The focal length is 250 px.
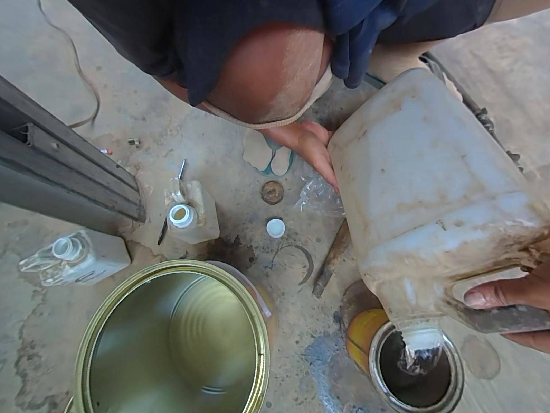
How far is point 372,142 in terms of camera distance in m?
0.33

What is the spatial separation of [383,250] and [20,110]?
1.452 feet

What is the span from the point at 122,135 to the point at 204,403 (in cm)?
56.2

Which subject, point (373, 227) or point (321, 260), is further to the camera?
point (321, 260)

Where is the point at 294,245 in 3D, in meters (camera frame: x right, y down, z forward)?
(0.039, 0.075, 0.481)

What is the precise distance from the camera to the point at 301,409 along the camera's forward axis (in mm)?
396

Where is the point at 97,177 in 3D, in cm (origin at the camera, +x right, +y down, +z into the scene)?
(-27.2, -4.5, 37.9)

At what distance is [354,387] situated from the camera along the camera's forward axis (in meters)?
0.40

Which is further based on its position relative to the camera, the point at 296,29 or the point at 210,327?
the point at 210,327

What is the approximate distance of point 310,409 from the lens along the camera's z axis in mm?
395

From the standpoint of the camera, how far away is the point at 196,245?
1.596 feet

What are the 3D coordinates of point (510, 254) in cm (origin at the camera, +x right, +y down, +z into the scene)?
(20.6, 4.2, 21.6)

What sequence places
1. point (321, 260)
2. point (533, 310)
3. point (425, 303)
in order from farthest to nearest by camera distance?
point (321, 260) > point (425, 303) > point (533, 310)

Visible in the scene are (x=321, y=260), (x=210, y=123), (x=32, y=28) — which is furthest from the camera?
(x=32, y=28)

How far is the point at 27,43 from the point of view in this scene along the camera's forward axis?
728 millimetres

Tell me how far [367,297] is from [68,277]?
0.49 metres

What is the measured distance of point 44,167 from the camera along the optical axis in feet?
0.95

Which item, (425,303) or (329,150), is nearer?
(425,303)

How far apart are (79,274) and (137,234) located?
0.397 ft

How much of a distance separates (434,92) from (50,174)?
47.5 centimetres

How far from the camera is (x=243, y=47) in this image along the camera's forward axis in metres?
0.14

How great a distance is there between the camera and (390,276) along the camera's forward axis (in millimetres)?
273

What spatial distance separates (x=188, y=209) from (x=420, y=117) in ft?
1.10
